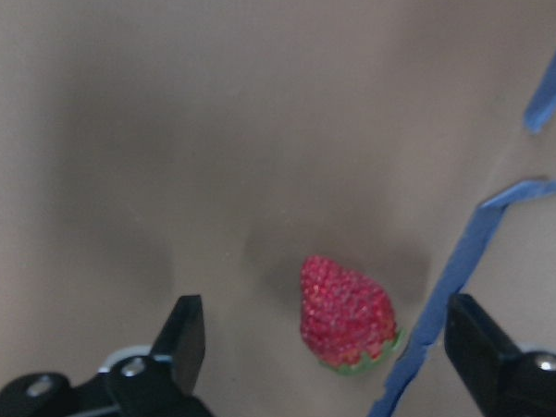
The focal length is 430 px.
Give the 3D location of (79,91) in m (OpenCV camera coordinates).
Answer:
(-0.064, -0.038, 0.141)

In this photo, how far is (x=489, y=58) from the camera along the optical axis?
129 mm

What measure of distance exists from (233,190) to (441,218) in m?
0.072

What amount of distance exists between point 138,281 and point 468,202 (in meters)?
0.120

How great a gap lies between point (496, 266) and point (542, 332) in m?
0.034

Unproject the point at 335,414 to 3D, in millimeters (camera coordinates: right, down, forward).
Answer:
(23, 84, 175)

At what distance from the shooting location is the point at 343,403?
17.3cm

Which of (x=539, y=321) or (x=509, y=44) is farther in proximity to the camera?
(x=539, y=321)

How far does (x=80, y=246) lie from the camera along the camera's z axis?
0.158m

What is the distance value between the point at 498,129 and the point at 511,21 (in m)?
0.032

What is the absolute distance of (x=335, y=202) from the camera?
14.7 centimetres

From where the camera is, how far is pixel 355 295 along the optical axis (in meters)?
0.138

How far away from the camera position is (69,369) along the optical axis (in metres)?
0.176

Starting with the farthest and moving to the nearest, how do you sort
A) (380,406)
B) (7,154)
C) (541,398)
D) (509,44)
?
(380,406), (7,154), (509,44), (541,398)

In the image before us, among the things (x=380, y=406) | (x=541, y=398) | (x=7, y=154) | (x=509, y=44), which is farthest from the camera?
(x=380, y=406)

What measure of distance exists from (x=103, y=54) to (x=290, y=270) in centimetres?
9.4

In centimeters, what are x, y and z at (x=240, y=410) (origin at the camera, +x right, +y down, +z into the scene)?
(-1.5, 8.2, 17.7)

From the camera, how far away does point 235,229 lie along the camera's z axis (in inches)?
5.99

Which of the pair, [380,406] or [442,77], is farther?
[380,406]

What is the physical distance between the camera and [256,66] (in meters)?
0.135

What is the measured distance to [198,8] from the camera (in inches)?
5.16

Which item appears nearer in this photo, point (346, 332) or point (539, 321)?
point (346, 332)
